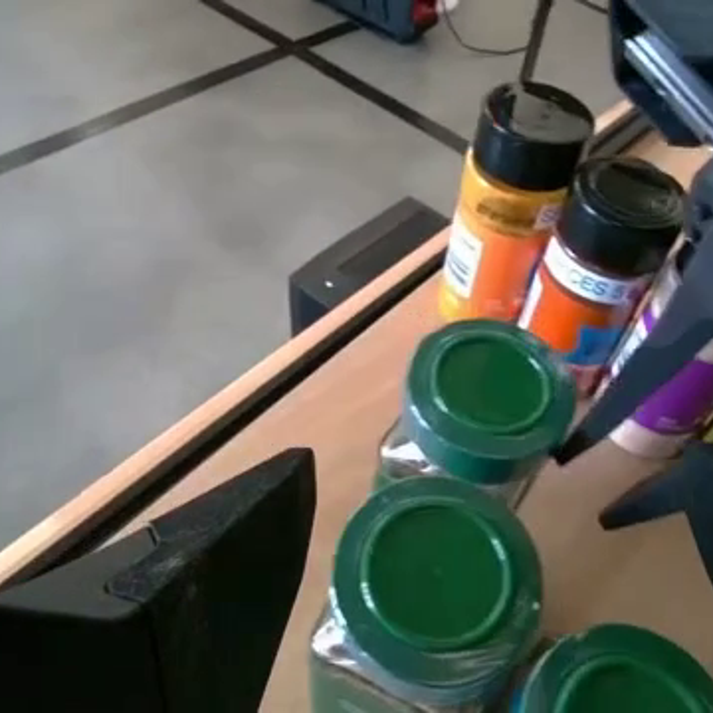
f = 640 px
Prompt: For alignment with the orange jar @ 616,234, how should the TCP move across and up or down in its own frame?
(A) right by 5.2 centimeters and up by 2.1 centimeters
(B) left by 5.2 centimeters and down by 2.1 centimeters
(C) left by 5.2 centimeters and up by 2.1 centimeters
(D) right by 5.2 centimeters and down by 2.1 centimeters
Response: A

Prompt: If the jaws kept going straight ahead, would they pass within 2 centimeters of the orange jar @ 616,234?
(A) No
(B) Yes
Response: A

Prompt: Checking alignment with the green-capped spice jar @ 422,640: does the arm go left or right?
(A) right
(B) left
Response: B

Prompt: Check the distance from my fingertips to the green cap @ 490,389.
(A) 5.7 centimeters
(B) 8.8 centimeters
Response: A

